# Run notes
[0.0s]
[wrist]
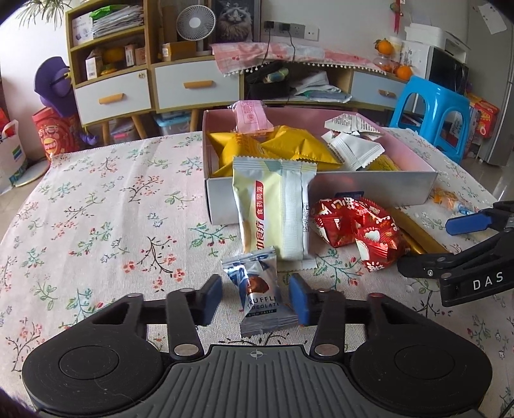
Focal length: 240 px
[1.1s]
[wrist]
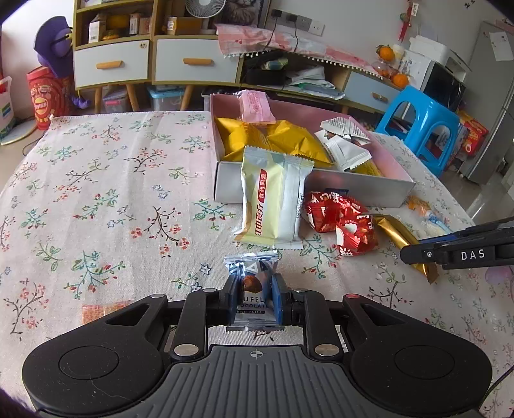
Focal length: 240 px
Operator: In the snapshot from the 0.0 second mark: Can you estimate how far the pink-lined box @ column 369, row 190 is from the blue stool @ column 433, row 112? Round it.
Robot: 38 in.
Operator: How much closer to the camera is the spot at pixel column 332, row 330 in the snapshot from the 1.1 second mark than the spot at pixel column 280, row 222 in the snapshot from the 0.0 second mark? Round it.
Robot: 4 in.
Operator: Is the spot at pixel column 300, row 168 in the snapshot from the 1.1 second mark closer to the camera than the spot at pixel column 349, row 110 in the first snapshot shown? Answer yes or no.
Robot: Yes.
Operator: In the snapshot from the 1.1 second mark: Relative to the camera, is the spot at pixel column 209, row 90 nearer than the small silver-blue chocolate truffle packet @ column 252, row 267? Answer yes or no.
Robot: No.
